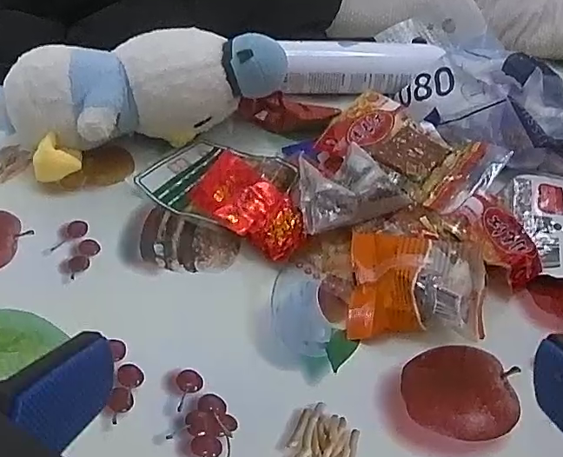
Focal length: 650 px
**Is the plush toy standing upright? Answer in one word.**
No

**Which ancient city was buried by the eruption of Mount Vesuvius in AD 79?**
The Roman city of Pompeii was buried by the eruption.

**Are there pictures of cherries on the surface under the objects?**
Yes, several red cherries.

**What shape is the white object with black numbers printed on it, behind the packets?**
It is a long tube shape.

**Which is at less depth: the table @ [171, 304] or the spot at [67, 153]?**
the table @ [171, 304]

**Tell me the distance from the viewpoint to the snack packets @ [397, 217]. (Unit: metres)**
about 0.550 metres

